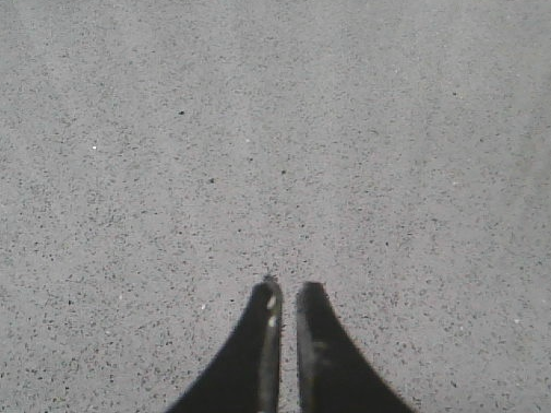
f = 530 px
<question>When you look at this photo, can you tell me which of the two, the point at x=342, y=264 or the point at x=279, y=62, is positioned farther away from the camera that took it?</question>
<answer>point at x=279, y=62</answer>
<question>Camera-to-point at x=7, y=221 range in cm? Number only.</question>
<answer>43.0</answer>
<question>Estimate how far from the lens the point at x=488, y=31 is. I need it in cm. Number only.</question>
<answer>54.1</answer>
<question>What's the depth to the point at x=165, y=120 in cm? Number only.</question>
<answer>49.1</answer>
